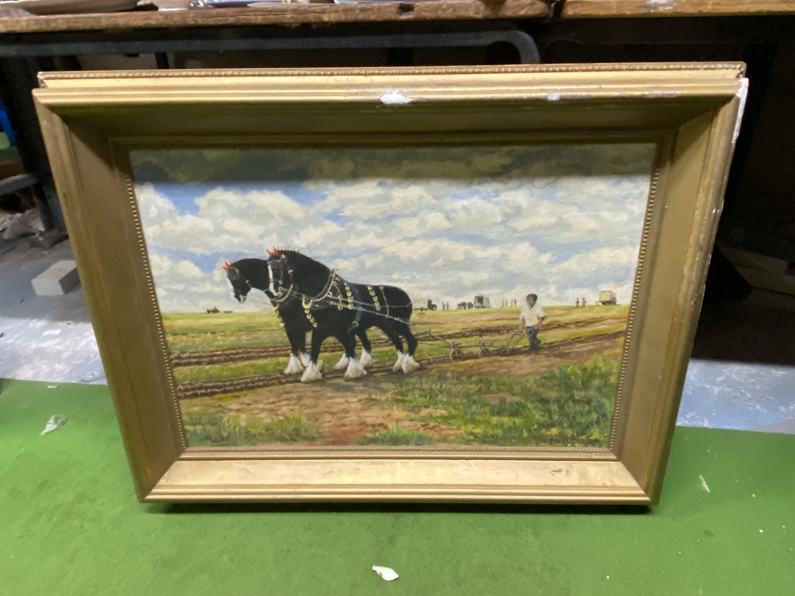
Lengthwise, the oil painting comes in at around 669 mm.
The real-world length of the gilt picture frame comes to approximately 849 mm.
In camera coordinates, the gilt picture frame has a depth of 955 mm.
